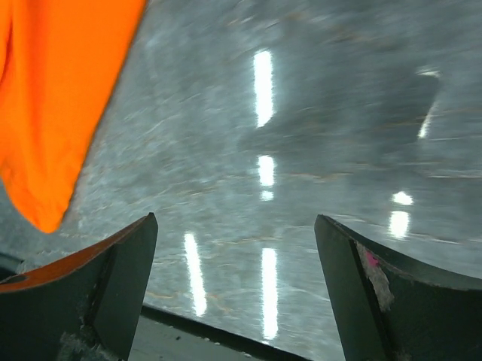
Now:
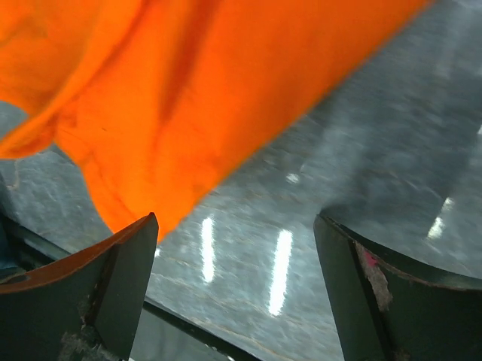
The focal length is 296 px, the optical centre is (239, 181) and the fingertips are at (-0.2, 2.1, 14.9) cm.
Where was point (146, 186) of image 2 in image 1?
[39, 176]
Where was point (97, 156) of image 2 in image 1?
[8, 161]
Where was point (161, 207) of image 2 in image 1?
[54, 192]
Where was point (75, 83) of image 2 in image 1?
out of view
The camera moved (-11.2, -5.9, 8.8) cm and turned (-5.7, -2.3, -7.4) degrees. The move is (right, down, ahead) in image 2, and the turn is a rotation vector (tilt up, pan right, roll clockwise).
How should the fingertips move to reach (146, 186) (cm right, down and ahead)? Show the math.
In image 1: (39, 176)
Lens distortion: small
Without the rotation = (39, 176) rotated by (5.7, 2.3, 7.4) degrees = (58, 122)
Parallax in x = 58 - 146 = -88 px
Pixels from centre = 58 - 239 = -181 px
Depth = (focal length * move right - pixels from centre * move ahead) / parallax = (296 * (-11.2) - (-181) * 8.8) / (-88) = (-3315.2 - (-1592.8)) / (-88) = -1722.4 / (-88) = 19.6 cm
Right of the camera = (x - centre x) * depth / focal length = (146 - 239) * 19.6 / 296 = -6.2 cm
Down from the camera = (y - centre y) * depth / focal length = (186 - 181) * 19.6 / 296 = 0.3 cm
Offset = (right, down, depth) - fingertips = (-6.2, 0.3, 19.6) - (-0.2, 2.1, 14.9) = (-6.0, -1.8, 4.7) cm
Would closing now pinch that exact spot? no
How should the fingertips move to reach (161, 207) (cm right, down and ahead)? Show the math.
In image 1: (54, 192)
Lens distortion: small
Without the rotation = (54, 192) rotated by (5.7, 2.3, 7.4) degrees = (71, 140)
Parallax in x = 71 - 161 = -90 px
Pixels from centre = 71 - 239 = -168 px
Depth = (focal length * move right - pixels from centre * move ahead) / parallax = (296 * (-11.2) - (-168) * 8.8) / (-90) = (-3315.2 - (-1478.4)) / (-90) = -1836.8 / (-90) = 20.4 cm
Right of the camera = (x - centre x) * depth / focal length = (161 - 239) * 20.4 / 296 = -5.4 cm
Down from the camera = (y - centre y) * depth / focal length = (207 - 181) * 20.4 / 296 = 1.8 cm
Offset = (right, down, depth) - fingertips = (-5.4, 1.8, 20.4) - (-0.2, 2.1, 14.9) = (-5.2, -0.3, 5.5) cm
Would closing now pinch that exact spot? no
